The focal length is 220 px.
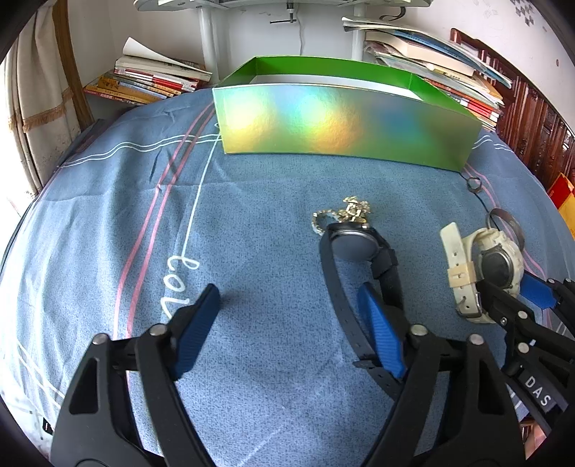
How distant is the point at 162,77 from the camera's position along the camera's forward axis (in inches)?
12.75

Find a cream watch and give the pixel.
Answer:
[482, 266]

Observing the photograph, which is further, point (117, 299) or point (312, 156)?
point (312, 156)

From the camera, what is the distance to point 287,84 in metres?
0.152

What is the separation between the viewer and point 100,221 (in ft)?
0.522

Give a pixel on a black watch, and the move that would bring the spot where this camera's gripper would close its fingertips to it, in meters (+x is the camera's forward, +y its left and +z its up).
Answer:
[359, 259], offset (-0.005, -0.043, 0.016)

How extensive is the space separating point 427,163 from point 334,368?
0.713 feet

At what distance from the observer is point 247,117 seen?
0.583 feet

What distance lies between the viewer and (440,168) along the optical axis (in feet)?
0.653

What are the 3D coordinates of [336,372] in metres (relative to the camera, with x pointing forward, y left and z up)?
(0.094, -0.025, -0.074)

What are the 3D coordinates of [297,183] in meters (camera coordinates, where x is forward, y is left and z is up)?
(0.180, -0.008, 0.037)

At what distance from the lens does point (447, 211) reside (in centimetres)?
16.1

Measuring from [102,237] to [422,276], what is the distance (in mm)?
256

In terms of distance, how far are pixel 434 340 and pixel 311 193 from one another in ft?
0.450

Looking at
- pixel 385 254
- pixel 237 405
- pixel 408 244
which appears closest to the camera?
pixel 237 405

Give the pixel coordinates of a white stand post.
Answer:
[208, 36]

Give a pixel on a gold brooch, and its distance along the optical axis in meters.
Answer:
[344,213], 0.152 meters

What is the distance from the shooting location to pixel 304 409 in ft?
0.267

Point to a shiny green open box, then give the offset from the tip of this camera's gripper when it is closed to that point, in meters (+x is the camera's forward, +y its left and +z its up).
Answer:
[341,121], offset (0.045, -0.049, 0.128)

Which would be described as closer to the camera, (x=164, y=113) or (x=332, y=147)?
(x=332, y=147)

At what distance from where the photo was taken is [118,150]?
0.776 ft

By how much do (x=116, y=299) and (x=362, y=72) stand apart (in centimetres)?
42.4
